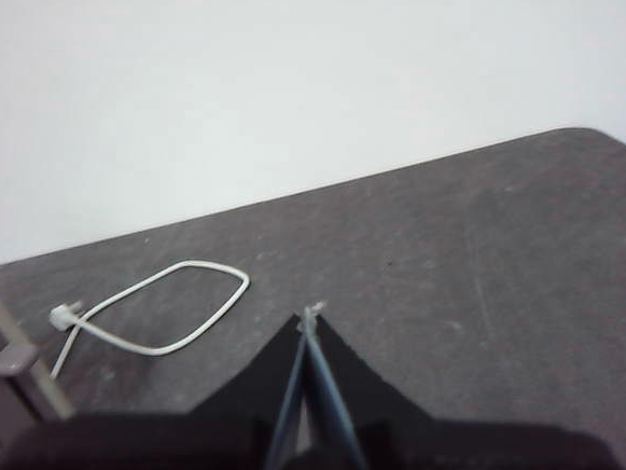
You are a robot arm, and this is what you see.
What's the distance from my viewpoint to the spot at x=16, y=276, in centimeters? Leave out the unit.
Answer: 80.7
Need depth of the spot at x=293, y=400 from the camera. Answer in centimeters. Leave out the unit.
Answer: 10.1
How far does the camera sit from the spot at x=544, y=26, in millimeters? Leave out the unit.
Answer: 713
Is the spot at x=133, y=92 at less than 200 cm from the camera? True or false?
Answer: True
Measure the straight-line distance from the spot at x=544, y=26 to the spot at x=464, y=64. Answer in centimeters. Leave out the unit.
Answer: 12.2
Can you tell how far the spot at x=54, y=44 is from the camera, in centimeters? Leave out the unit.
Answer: 70.5
